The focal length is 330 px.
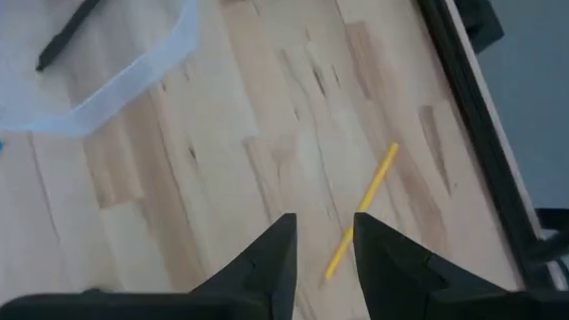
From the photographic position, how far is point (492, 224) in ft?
1.166

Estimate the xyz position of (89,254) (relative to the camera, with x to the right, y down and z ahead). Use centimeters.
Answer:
(-18.9, 9.2, 31.8)

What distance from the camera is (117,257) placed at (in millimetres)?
320

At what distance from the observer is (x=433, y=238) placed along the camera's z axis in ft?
1.143

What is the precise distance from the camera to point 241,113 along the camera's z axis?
0.352 meters

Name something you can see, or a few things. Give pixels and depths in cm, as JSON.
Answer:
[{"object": "black frame rail", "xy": [484, 116], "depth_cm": 36.1}, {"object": "yellow pencil", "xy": [379, 177], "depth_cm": 35.3}]

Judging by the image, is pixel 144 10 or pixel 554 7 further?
pixel 554 7

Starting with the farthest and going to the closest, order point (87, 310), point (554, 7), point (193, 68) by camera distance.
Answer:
1. point (554, 7)
2. point (193, 68)
3. point (87, 310)

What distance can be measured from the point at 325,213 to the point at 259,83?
6.20 inches

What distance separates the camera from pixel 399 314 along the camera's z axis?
0.070 m

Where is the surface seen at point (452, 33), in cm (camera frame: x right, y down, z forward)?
(19.2, -14.4, 36.8)

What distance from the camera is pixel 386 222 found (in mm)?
347

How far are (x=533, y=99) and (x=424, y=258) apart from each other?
122.2 cm

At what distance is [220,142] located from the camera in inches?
13.61

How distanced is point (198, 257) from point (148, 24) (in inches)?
9.91

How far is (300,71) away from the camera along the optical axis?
0.364m

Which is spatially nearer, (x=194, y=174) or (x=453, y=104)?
(x=194, y=174)

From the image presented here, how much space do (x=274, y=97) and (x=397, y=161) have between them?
0.152 meters
